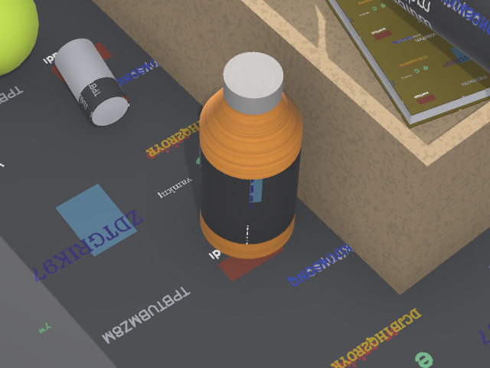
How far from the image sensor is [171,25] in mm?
843

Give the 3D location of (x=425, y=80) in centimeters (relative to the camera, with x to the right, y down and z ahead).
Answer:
(10.8, -6.2, 86.3)

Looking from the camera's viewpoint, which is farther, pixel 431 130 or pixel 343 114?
pixel 431 130

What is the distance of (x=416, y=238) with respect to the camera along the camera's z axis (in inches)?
29.65

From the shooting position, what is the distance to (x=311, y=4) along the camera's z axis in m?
0.91

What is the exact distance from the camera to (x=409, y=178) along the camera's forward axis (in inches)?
28.24

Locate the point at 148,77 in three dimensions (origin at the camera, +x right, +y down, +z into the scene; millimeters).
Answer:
(-59, -65, 881)

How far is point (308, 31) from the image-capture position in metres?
0.90

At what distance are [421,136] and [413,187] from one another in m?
0.14

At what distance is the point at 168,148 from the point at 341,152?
13.1 cm

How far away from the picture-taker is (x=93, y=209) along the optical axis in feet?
2.70

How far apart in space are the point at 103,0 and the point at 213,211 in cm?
19.0

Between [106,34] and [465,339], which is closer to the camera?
[465,339]

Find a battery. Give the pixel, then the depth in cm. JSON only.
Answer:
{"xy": [92, 82], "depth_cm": 84.5}

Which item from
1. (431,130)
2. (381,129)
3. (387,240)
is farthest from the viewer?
(431,130)

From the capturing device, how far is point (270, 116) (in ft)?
2.38

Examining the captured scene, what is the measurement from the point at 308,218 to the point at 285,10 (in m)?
0.16

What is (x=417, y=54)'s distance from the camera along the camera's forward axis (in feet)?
2.87
